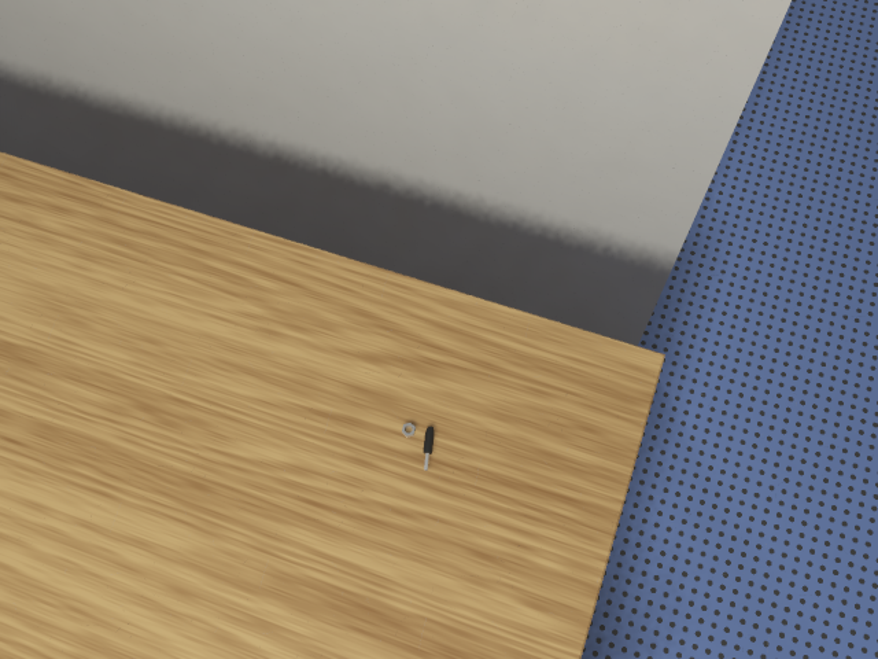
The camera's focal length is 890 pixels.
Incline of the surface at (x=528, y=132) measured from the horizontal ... 90°
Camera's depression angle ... 67°
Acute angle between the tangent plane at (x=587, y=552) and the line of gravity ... 90°
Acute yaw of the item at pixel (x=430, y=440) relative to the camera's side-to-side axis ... 84°
